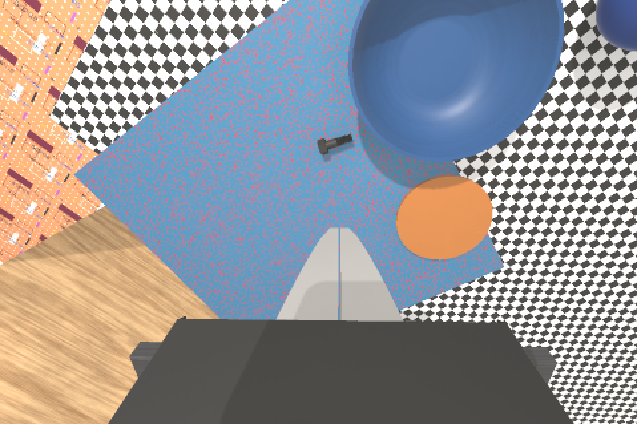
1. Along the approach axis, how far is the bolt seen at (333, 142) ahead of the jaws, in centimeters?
11.6 centimeters.
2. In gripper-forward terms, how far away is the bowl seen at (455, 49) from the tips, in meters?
0.118 meters.
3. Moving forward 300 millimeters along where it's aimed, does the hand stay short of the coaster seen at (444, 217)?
Nope.
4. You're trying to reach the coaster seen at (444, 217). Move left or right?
Right.
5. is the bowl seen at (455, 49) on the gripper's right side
Yep.
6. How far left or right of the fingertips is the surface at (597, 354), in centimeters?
Right: 32.1 centimeters.
